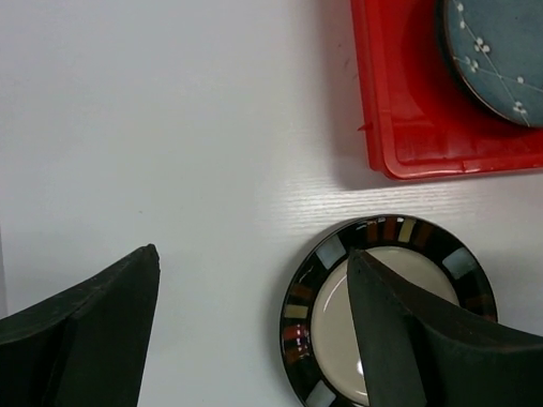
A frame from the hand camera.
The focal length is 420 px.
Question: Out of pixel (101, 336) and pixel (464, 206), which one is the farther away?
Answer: Pixel (464, 206).

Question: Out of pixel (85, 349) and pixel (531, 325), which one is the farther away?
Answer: Pixel (531, 325).

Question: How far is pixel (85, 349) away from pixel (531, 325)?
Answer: 19.5 inches.

